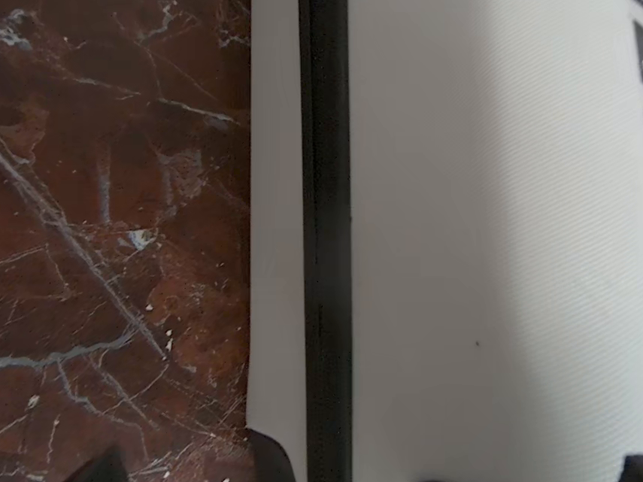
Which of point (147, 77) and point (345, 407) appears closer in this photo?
point (345, 407)

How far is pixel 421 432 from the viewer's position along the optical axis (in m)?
0.144

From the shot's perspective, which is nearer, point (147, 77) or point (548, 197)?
point (548, 197)

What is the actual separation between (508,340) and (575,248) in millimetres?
28

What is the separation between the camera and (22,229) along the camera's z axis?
24.4cm

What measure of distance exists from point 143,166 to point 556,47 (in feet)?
0.702

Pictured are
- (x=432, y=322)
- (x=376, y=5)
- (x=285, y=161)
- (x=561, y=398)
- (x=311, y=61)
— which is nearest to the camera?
(x=561, y=398)

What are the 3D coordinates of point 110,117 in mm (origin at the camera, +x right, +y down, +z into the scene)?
(-107, -61, 270)

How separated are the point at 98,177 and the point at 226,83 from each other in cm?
9.1

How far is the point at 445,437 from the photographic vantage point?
0.137m

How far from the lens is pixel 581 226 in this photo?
12.4cm

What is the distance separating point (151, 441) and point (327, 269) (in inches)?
5.60

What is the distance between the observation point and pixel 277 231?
8.94 inches

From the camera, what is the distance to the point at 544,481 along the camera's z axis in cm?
11.8

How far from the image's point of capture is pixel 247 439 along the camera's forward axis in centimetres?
28.4

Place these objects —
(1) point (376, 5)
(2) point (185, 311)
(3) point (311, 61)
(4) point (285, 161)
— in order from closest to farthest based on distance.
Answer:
1. (1) point (376, 5)
2. (3) point (311, 61)
3. (4) point (285, 161)
4. (2) point (185, 311)

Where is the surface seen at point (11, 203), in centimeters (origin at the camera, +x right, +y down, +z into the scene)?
(-13.8, -1.7, 24.3)

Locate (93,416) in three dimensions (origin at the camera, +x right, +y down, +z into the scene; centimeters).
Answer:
(-10.2, 7.4, 24.9)

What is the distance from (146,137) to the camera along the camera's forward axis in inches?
10.97

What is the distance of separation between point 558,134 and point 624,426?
0.069 meters

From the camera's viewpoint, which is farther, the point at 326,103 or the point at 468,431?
the point at 326,103

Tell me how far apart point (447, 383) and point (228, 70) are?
9.31 inches

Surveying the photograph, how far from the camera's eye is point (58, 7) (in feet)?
0.867
